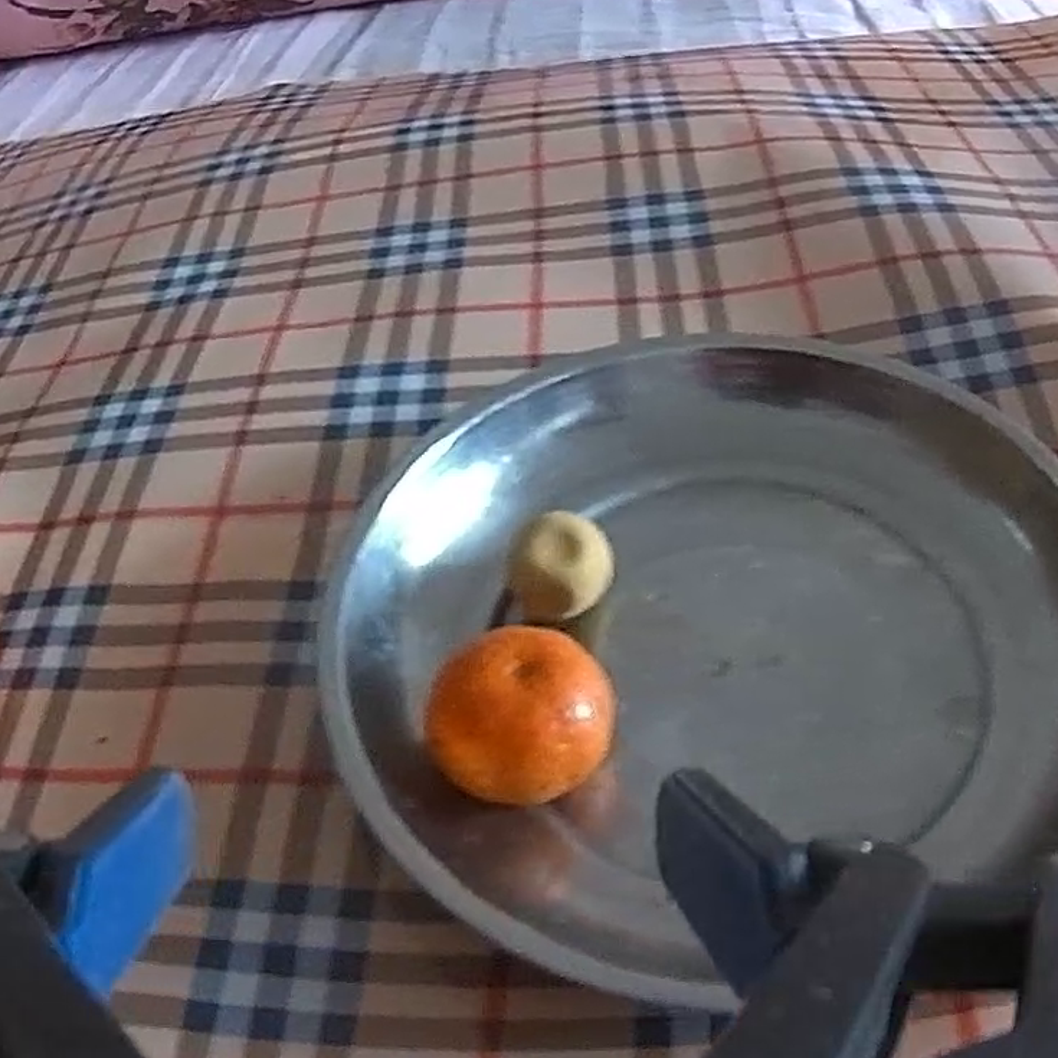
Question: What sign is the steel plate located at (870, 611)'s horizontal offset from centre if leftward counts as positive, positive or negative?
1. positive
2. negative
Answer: 2. negative

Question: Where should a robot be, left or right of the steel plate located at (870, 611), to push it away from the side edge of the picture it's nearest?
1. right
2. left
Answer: 1. right

